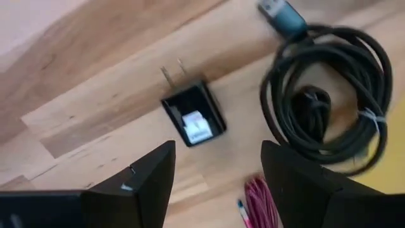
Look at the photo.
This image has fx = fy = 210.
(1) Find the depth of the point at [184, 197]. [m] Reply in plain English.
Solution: It's 0.193 m away.
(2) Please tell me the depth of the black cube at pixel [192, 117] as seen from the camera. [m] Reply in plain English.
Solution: It's roughly 0.127 m from the lens.
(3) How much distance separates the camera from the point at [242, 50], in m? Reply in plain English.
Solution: Approximately 0.150 m.
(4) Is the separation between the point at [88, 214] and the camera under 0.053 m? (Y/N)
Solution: Y.
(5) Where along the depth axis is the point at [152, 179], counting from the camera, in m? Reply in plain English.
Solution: 0.070 m.
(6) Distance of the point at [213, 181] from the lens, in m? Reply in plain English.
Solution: It's about 0.187 m away.
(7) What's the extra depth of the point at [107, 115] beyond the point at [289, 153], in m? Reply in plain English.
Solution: 0.081 m, approximately.
